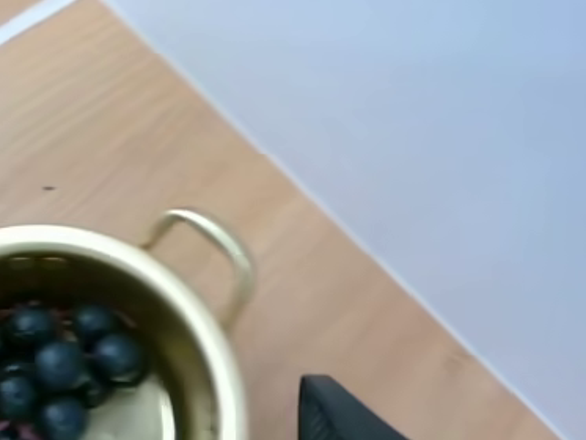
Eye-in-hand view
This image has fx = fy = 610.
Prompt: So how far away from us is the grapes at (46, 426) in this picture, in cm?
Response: 22 centimeters

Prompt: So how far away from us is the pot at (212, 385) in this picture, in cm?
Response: 24 centimeters

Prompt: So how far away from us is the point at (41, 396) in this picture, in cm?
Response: 23 centimeters

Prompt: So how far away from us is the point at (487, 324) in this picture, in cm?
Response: 34 centimeters

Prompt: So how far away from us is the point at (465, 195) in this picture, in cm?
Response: 29 centimeters

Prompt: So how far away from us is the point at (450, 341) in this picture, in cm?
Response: 36 centimeters

